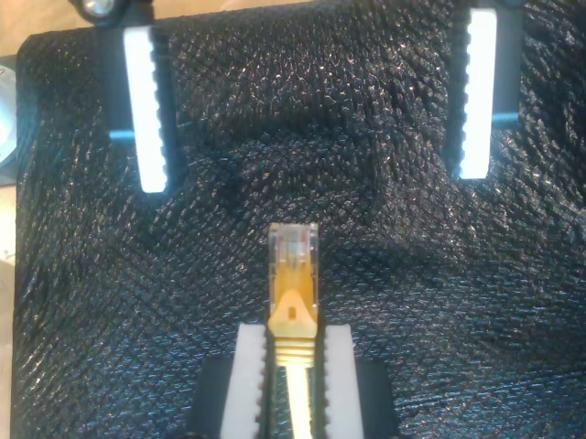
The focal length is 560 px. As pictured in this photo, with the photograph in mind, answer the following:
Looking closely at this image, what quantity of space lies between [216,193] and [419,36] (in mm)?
214

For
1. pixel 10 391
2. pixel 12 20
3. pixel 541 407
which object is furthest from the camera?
pixel 12 20

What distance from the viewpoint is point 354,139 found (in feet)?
1.493

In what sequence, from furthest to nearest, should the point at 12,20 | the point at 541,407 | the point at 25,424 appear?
the point at 12,20 > the point at 25,424 > the point at 541,407

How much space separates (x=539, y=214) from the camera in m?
0.433

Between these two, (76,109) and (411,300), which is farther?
(76,109)

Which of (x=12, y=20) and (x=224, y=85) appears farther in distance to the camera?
(x=12, y=20)

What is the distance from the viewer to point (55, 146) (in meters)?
0.475

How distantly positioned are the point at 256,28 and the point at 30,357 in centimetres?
32.7

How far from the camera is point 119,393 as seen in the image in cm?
43.1

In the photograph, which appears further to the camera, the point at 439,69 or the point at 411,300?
the point at 439,69

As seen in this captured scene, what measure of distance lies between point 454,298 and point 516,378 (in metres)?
0.070

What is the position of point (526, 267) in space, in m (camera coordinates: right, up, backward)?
(0.173, -0.038, -0.427)

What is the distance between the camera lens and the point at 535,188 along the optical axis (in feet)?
1.433

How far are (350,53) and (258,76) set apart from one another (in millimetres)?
79

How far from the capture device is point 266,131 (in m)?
0.462

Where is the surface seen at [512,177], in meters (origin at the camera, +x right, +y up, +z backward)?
(0.166, 0.031, -0.440)

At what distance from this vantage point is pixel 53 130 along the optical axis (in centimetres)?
47.7

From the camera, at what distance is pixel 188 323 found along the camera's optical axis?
17.22 inches

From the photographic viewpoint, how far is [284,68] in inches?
18.51

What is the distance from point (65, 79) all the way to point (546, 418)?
1.531ft

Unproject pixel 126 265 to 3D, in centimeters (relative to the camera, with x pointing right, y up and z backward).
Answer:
(-13.9, -3.9, -45.2)

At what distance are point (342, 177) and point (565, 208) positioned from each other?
0.565 ft
